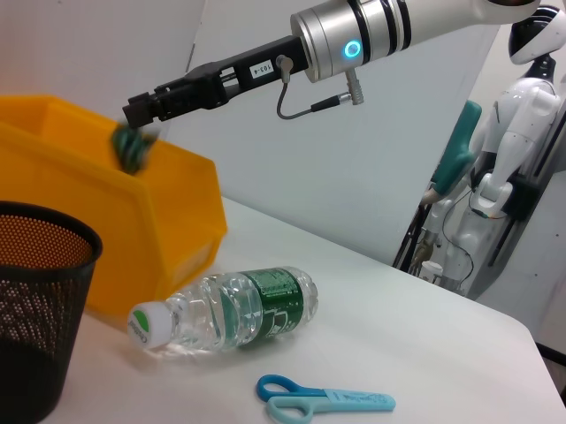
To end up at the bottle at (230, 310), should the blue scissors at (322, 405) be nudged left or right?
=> left
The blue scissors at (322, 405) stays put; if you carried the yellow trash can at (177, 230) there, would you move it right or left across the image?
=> right
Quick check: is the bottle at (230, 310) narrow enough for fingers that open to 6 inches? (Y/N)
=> Y
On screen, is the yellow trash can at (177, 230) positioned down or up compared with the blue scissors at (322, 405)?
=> up
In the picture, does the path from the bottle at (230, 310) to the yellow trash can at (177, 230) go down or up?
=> up
